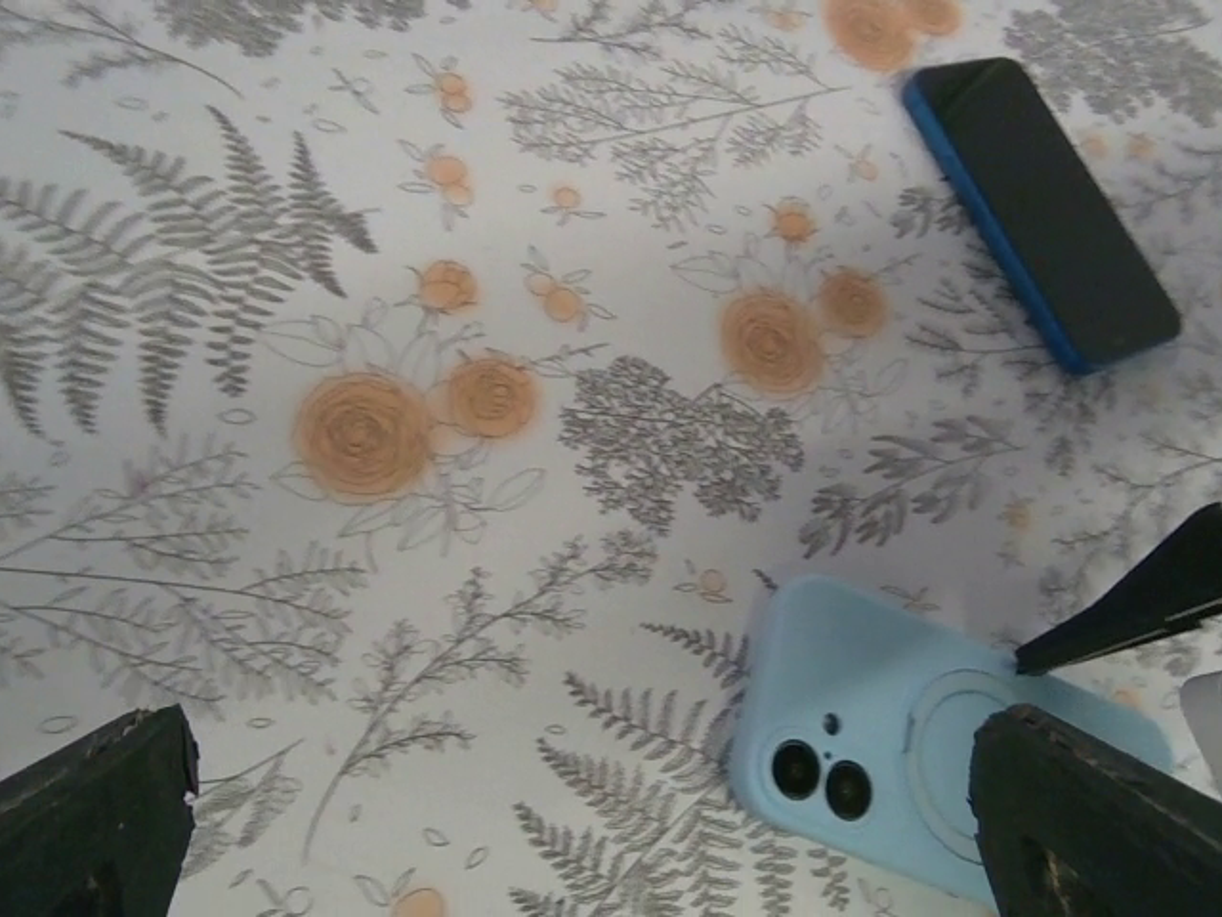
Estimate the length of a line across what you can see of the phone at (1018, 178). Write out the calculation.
Actual span ≈ 14.5 cm
Edges: (948, 65), (1128, 354)
Span in pixels = sqrt((1128 - 948)^2 + (354 - 65)^2) = 340 px
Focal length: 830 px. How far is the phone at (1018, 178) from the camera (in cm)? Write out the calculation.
Distance = focal length * actual span / span in pixels = 830 * 14.5 / 340 = 35.4 cm
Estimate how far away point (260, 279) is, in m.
0.251
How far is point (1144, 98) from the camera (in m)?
0.402
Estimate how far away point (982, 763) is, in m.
0.093
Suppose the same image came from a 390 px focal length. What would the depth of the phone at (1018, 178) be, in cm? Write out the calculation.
Distance = focal length * actual span / span in pixels = 390 * 14.5 / 340 = 16.6 cm
